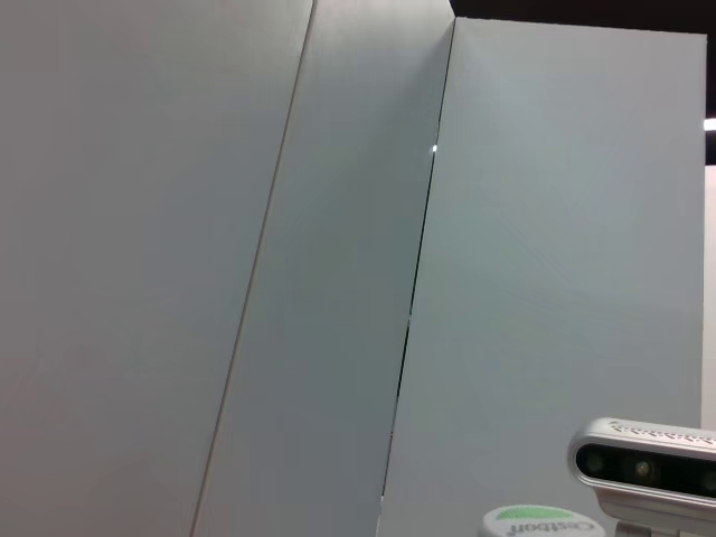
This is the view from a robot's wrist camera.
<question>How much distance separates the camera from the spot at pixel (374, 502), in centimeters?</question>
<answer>roughly 90.4 cm</answer>
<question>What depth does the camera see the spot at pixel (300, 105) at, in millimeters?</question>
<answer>roughly 700 mm</answer>
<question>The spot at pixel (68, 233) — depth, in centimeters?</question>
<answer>roughly 44.3 cm</answer>
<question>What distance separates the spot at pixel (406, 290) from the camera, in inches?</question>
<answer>roughly 38.6 in</answer>
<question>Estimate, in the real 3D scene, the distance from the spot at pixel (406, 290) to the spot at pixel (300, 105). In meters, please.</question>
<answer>roughly 0.369 m</answer>
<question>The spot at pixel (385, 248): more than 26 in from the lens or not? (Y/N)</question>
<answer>Y</answer>
